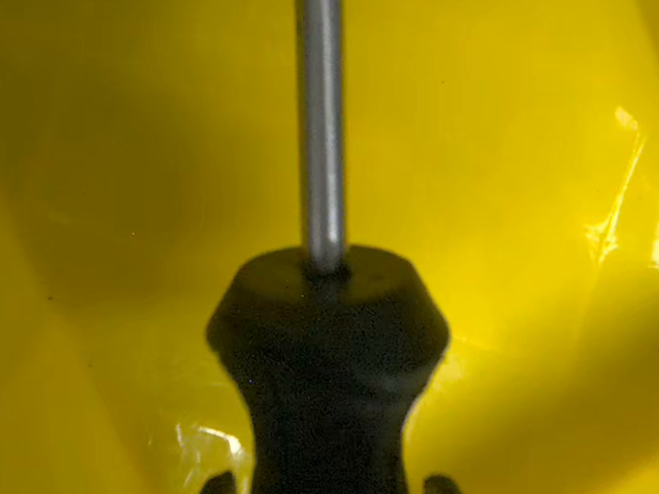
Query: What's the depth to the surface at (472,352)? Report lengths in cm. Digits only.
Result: 16.4
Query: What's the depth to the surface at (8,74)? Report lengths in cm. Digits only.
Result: 13.8
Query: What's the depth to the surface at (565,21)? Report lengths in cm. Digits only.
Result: 15.1
